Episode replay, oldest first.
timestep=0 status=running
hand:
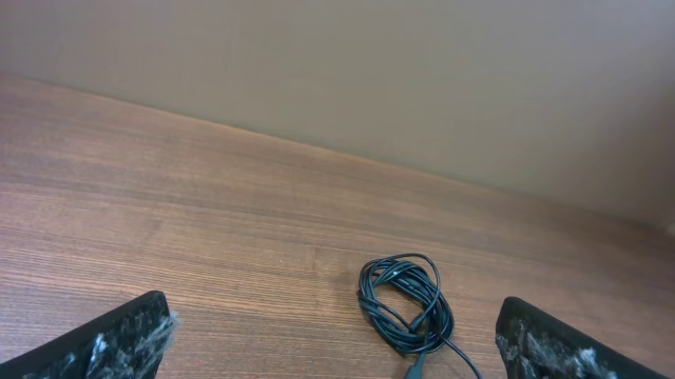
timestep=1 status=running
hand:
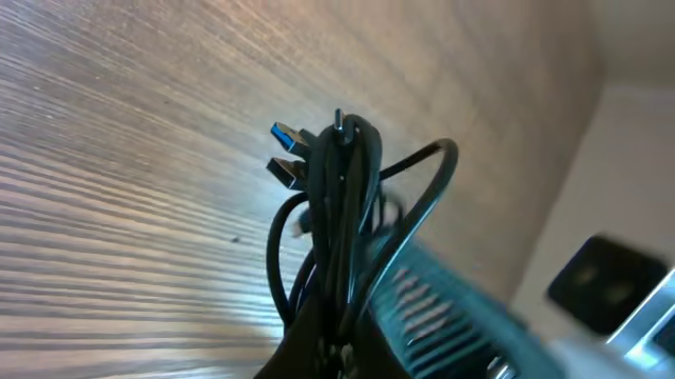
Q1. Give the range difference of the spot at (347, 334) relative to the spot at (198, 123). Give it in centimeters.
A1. -16.3 cm

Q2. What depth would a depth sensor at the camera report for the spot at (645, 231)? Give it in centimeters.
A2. 67.1 cm

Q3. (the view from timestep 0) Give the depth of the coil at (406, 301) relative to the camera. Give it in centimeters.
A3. 35.9 cm

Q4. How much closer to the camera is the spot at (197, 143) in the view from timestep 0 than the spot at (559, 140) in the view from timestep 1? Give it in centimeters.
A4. 17.6 cm

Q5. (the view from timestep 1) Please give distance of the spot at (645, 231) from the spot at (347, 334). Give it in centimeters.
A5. 85.6 cm

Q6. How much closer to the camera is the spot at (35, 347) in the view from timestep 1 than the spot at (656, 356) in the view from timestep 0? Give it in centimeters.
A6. 20.2 cm

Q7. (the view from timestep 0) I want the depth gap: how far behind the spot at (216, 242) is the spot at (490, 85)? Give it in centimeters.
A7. 25.9 cm

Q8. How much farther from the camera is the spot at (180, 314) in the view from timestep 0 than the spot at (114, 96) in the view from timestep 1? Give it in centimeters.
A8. 7.0 cm

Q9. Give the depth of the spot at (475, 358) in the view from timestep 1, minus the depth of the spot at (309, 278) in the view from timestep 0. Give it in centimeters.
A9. -21.4 cm

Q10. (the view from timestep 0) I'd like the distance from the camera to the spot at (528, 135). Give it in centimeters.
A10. 67.1 cm

